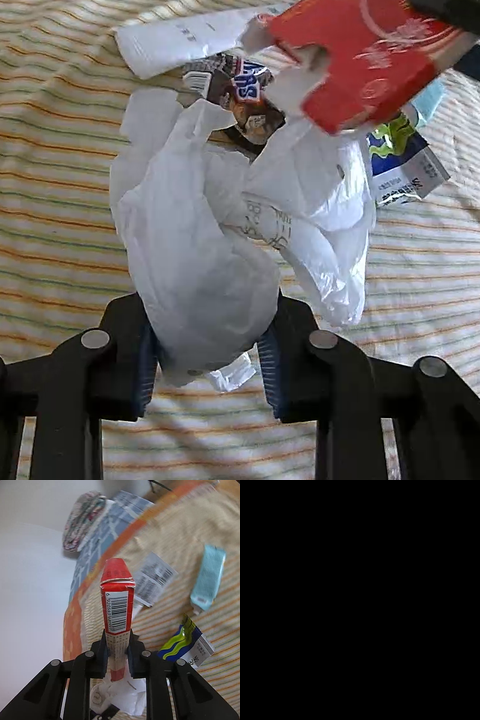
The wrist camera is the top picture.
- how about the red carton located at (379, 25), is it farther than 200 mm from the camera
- no
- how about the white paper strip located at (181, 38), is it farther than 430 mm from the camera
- no
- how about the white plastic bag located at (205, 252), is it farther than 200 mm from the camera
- no
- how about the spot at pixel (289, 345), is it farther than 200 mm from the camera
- no
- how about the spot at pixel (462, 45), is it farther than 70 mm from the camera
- yes
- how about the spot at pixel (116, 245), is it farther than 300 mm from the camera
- no
